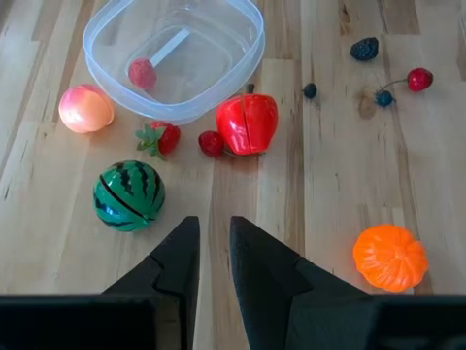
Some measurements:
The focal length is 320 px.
From the image, the width of the striped green ball near x=129, y=194 is estimated at 6 centimetres.
The depth at the strawberry is 30 centimetres.
The depth of the peach-coloured ball near x=85, y=108 is 31 centimetres.
The estimated distance from the strawberry near x=160, y=138 to the peach-coloured ball near x=85, y=108 is 8 centimetres.
